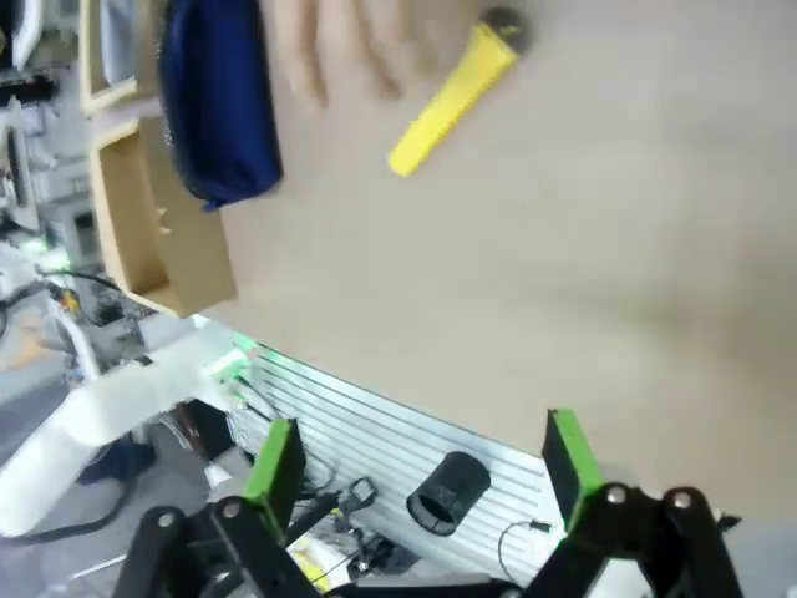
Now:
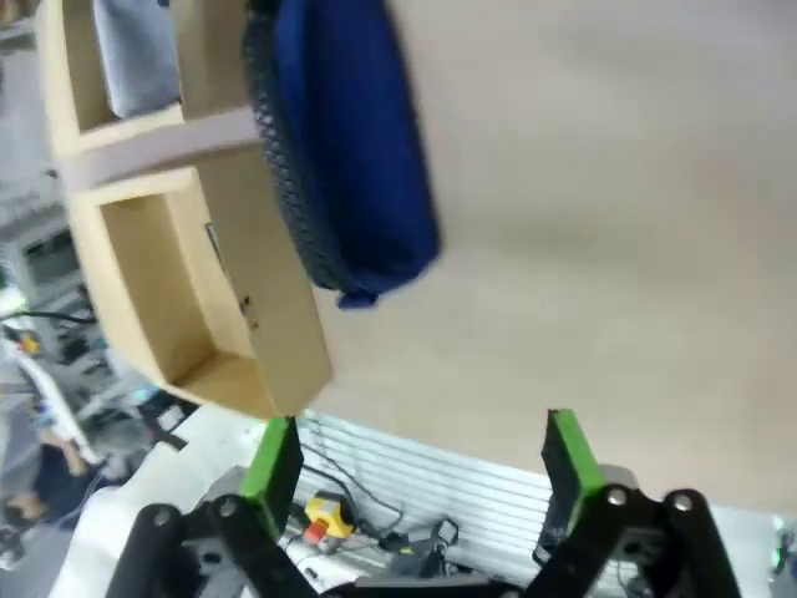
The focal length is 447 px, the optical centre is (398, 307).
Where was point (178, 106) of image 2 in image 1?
[135, 79]
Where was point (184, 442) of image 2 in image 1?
[152, 361]
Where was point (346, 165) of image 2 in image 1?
[208, 111]
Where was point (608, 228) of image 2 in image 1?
[377, 148]
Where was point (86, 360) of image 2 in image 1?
[119, 327]
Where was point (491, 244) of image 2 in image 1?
[311, 171]
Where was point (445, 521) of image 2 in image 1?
[363, 480]
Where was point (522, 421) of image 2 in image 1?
[350, 332]
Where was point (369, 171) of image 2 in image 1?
[224, 116]
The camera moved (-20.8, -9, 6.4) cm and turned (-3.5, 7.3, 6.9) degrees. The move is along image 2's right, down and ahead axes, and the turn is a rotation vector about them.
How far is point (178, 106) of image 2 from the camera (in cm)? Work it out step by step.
Same point in image 1: (135, 79)
Lens distortion: too large to triangulate
Depth by eye ≈ 26.1 cm
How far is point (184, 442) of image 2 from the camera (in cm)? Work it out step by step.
Same point in image 1: (152, 361)
Lens distortion: too large to triangulate
Depth by eye ≈ 63.1 cm
